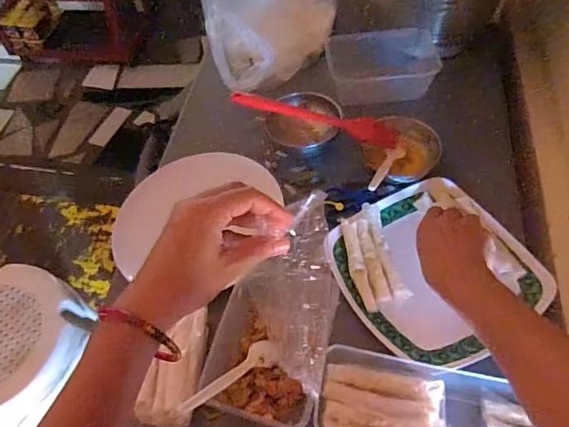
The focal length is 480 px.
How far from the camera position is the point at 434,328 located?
1.895 feet

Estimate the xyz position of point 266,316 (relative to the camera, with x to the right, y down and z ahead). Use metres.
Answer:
(-0.021, 0.115, 0.543)

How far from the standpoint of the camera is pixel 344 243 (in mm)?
631

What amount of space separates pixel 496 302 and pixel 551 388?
0.277 ft

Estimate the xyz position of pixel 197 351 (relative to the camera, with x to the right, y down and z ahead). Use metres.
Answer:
(-0.098, 0.156, 0.542)

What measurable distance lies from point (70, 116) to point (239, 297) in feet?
5.745

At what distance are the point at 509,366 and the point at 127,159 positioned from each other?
181.8cm

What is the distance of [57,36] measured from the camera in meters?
2.226

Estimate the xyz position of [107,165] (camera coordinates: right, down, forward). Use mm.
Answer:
(-734, -198, 1933)

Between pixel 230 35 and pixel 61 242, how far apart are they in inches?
47.74

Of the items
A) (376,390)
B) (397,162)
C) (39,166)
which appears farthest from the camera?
(39,166)

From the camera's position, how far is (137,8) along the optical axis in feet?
7.127

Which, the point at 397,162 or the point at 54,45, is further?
the point at 54,45

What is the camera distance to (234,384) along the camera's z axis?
0.521m

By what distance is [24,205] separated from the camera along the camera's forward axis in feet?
5.679

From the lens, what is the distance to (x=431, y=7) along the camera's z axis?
78.7 cm

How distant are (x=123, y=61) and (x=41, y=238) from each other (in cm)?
99.3

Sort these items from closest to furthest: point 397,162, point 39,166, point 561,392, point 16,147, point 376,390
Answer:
1. point 561,392
2. point 376,390
3. point 397,162
4. point 39,166
5. point 16,147

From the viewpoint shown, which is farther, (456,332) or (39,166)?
(39,166)

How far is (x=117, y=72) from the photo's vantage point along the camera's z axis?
220.6 centimetres

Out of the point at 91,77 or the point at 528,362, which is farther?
the point at 91,77

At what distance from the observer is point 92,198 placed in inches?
73.87

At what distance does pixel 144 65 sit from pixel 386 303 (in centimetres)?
207.3
